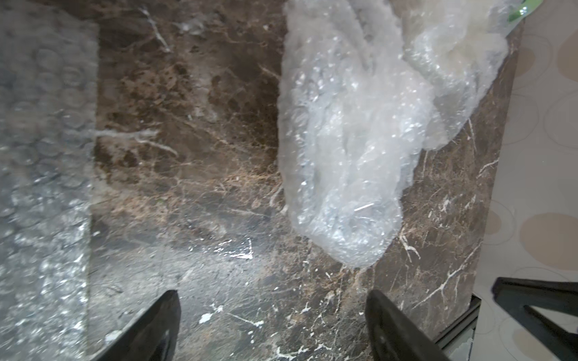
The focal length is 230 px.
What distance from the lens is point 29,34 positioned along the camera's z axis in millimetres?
102

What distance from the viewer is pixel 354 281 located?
0.297 metres

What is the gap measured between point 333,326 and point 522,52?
2.110ft

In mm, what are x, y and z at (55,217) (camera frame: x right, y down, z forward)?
(-134, 20, 121)

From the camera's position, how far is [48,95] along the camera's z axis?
0.110 meters

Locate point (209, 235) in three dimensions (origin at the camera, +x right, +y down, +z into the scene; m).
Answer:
(-0.063, 0.041, 0.176)

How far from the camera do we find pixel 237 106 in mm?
171

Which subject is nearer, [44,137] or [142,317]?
[142,317]

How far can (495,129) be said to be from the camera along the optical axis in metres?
0.468

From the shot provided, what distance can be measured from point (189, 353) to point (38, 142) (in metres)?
0.175

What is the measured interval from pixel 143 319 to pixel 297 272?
0.177m

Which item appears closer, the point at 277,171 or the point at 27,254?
the point at 27,254

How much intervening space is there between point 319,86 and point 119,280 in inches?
6.77

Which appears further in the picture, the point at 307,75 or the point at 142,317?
the point at 307,75

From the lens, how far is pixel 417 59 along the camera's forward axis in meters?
0.187

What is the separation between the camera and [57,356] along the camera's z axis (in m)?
0.133

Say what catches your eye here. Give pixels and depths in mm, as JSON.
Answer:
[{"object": "sheet", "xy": [16, 181], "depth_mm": 109}]

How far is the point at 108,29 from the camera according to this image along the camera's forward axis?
0.120 m
